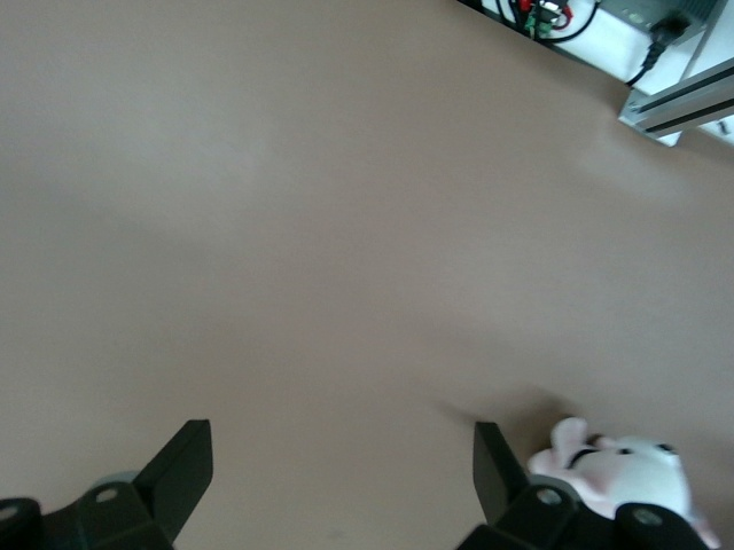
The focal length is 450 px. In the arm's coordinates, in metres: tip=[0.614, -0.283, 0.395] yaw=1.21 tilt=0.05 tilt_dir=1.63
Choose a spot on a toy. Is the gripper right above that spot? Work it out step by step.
Toy: pixel (613, 472)
Where the gripper would land: (347, 309)
Error right in the image: about 0.270 m
Error up in the image: about -0.159 m
Image right, in the arm's axes = (cos(yaw), sin(yaw)) = (cos(1.21), sin(1.21)) = (0.353, 0.936)
Image up, in the arm's axes = (-sin(yaw), cos(yaw)) = (-0.936, 0.353)
Move = error right * image right + error up * image up = 0.270 * (0.353, 0.936) + (-0.159) * (-0.936, 0.353) = (0.244, 0.197) m
Target = tip + move = (0.614, -0.283) + (0.244, 0.197) = (0.858, -0.086) m
Distance to move = sqrt(0.244^2 + 0.197^2) = 0.314 m
Lined up (within 0.02 m)? 0.314 >= 0.02, so no
